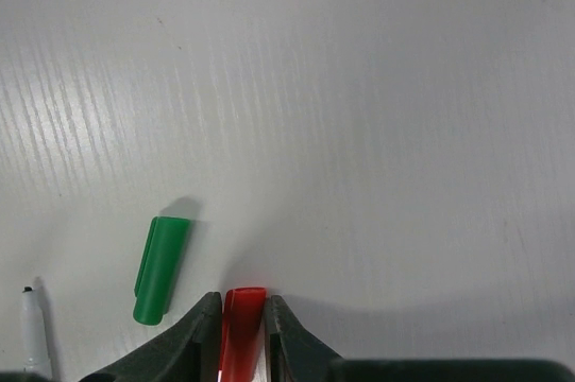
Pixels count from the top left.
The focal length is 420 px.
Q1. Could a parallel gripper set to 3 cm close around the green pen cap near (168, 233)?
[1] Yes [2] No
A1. 1

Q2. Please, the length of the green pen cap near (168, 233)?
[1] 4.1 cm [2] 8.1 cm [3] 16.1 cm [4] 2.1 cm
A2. 1

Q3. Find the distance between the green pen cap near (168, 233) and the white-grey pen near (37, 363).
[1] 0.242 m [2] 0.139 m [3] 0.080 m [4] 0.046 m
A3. 3

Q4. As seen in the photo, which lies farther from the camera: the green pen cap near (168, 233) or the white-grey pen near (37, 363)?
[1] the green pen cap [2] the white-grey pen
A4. 2

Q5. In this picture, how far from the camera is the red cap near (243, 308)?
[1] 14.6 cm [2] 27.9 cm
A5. 1

